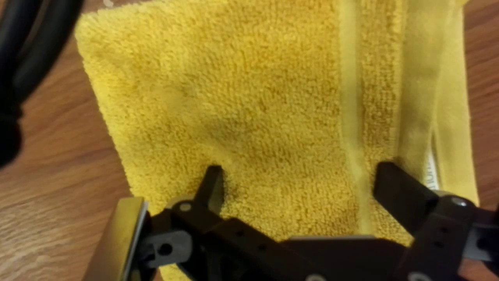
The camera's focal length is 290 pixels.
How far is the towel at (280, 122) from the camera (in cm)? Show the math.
Actual size ≈ 19.9 cm
Edge pixels: (105, 122), (469, 122)
Apparent size = 469 - 105 = 364 px
Distance from the camera = focal length · actual size / apparent size = 290 · 19.9 / 364 = 15.9 cm
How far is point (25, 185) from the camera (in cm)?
17.6
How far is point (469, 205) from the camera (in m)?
0.117
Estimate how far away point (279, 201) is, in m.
0.169
